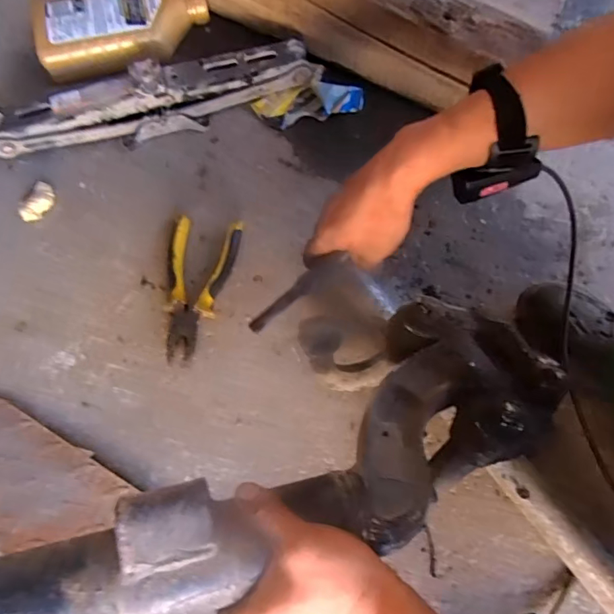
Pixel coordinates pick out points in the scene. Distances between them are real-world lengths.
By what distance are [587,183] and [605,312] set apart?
8.35 inches

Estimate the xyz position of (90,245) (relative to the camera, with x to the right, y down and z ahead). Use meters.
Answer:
(-0.272, -0.078, 0.586)

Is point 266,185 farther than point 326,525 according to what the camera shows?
Yes

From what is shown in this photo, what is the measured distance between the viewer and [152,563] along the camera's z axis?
31.4 cm

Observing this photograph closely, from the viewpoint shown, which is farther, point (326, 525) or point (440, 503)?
point (440, 503)

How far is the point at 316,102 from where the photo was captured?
63.9 centimetres

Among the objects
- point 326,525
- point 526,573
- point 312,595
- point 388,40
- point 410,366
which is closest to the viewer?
point 312,595

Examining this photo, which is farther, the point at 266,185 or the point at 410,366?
the point at 266,185

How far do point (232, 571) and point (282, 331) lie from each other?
274mm

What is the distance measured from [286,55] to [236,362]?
40.3 centimetres

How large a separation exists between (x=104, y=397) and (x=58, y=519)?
128 mm

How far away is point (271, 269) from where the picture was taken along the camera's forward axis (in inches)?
22.87

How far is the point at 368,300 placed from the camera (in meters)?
0.53

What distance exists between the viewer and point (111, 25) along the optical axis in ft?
1.99

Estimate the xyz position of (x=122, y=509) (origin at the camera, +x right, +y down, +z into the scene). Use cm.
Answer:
(-12.4, 13.6, 31.7)

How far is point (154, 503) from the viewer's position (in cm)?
32.0

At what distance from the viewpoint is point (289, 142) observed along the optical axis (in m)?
0.63

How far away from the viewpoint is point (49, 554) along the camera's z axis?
32.2 cm

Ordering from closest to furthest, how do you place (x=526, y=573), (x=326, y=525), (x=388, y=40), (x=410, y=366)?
(x=326, y=525), (x=410, y=366), (x=526, y=573), (x=388, y=40)

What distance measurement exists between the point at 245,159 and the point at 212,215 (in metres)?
0.09

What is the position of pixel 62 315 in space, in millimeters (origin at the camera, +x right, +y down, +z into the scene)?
(-293, 10, 559)

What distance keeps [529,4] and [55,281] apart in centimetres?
64.3

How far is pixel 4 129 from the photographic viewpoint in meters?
0.56
